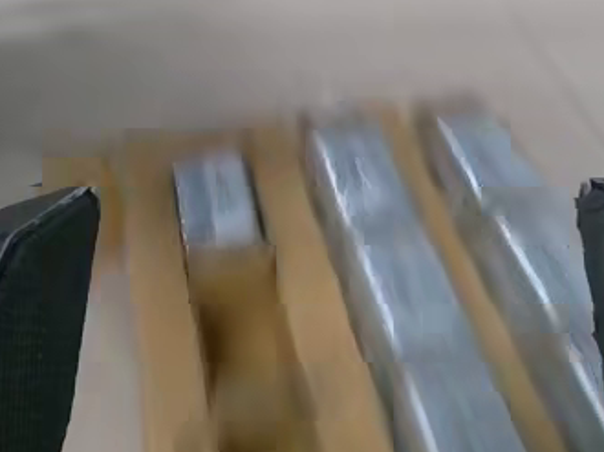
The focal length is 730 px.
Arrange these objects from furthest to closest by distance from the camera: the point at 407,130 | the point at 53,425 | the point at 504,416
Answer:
the point at 407,130 > the point at 504,416 > the point at 53,425

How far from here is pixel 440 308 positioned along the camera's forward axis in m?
0.212

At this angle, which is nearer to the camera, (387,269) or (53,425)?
(53,425)

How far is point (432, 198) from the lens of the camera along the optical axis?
0.252 metres

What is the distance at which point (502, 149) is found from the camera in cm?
27.4

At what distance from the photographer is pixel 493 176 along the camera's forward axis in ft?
0.818

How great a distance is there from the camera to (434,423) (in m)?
0.185

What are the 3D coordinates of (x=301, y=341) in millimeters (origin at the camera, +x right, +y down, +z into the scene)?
(0, 33, 213)

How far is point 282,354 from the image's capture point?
0.701 feet

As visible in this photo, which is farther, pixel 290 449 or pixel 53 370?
pixel 290 449

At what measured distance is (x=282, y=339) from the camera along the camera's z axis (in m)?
0.215

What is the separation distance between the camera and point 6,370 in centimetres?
6.9

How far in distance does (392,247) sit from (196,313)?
63 millimetres

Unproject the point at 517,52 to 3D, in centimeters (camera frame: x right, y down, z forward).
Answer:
(11.1, -9.0, 36.9)

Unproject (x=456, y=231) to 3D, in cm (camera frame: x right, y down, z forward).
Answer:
(5.1, 0.1, 24.2)

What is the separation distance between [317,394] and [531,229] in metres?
0.088

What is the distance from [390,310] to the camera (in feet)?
0.678

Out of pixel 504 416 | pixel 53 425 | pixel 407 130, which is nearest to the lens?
pixel 53 425

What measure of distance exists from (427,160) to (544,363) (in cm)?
8.6

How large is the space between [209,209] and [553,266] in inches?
4.25

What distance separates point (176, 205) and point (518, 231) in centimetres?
11.1

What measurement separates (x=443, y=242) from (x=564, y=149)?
0.118 metres

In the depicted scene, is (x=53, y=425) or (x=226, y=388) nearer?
(x=53, y=425)
